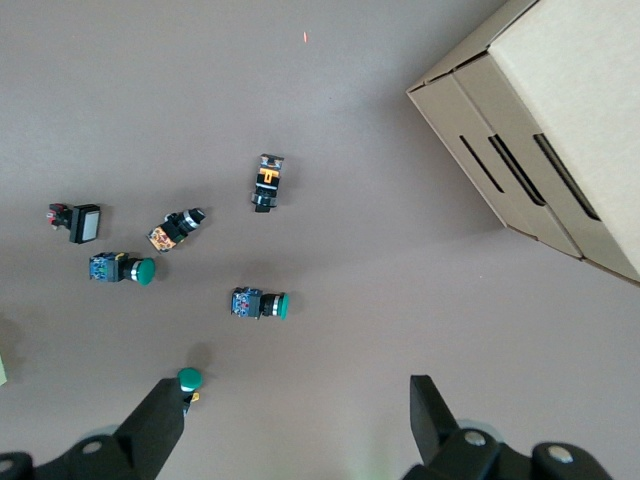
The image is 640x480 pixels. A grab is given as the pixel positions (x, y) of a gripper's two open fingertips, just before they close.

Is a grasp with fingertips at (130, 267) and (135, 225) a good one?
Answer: No

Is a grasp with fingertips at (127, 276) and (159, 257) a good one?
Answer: No

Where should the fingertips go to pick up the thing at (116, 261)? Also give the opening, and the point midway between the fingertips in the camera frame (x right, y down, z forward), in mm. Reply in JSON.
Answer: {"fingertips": [[125, 245], [126, 283]], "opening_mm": 56, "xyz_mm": [-280, 33, 549]}

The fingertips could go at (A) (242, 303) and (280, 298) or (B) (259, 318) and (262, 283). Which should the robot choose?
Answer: B

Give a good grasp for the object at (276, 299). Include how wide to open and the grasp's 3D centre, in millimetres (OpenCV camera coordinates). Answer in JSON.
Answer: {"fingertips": [[262, 324], [271, 279]], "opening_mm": 73, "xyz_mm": [-82, 90, 570]}

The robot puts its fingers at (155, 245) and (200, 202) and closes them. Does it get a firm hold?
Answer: Yes

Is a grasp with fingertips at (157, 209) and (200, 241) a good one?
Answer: Yes

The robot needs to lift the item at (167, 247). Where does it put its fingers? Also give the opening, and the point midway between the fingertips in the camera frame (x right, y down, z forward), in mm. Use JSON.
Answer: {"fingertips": [[163, 209], [194, 241]], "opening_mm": 59, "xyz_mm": [-200, -22, 538]}

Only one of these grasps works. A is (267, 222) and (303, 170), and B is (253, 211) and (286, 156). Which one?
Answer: B

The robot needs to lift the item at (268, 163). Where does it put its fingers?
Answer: [[250, 180], [287, 186]]

